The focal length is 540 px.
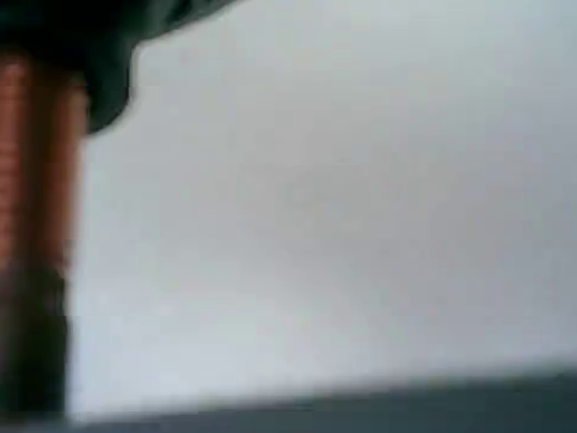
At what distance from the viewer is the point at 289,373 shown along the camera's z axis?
0.783 ft

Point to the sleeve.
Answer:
(12, 47)

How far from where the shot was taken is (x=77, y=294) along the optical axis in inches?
10.01

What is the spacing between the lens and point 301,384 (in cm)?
23.6

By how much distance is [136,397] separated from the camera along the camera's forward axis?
8.94 inches

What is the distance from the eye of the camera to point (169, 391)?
0.23 meters
